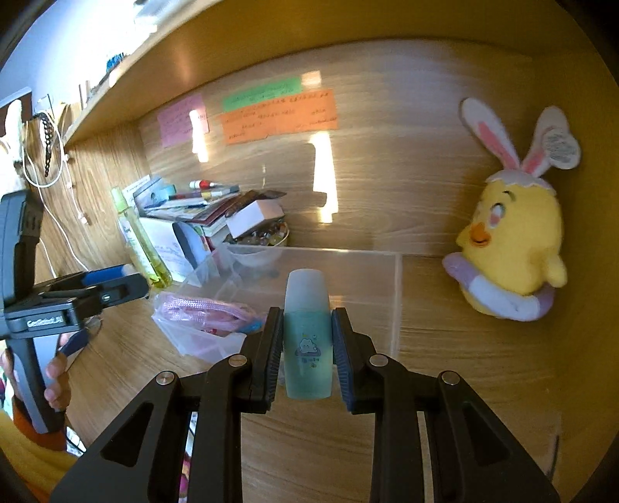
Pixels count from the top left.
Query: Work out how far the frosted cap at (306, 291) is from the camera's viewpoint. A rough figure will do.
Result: About 12 centimetres from the camera.
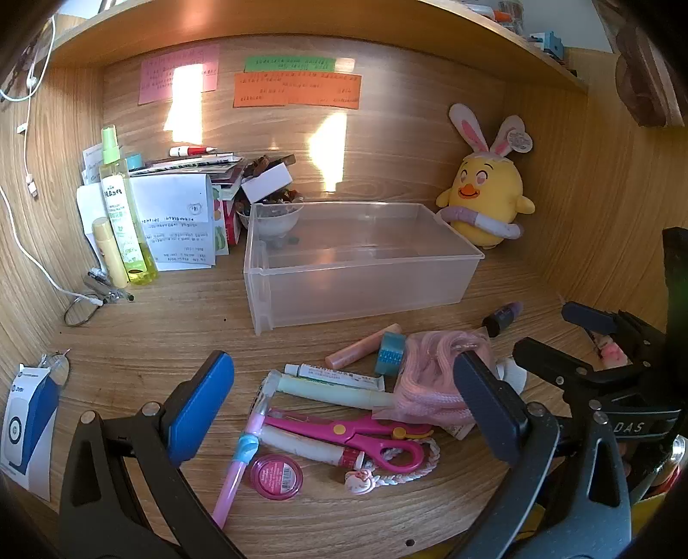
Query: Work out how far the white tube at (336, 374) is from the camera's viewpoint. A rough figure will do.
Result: About 21 centimetres from the camera.
